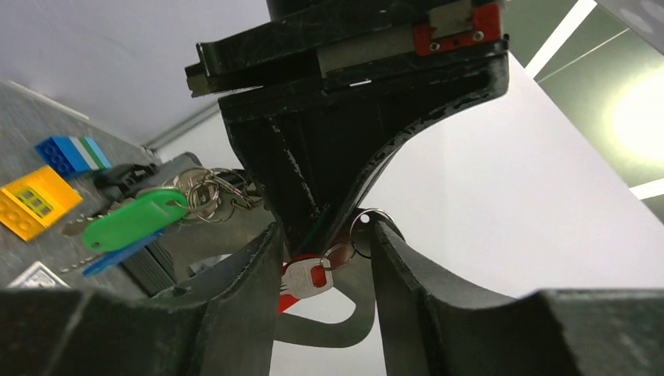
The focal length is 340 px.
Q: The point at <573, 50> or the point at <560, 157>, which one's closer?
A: the point at <560, 157>
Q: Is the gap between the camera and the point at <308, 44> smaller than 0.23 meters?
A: yes
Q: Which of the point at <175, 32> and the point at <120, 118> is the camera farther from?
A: the point at <120, 118>
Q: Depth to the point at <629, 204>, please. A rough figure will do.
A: around 0.74 meters
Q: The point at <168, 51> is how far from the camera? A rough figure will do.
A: around 0.72 meters
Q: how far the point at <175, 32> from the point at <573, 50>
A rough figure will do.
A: around 2.31 meters
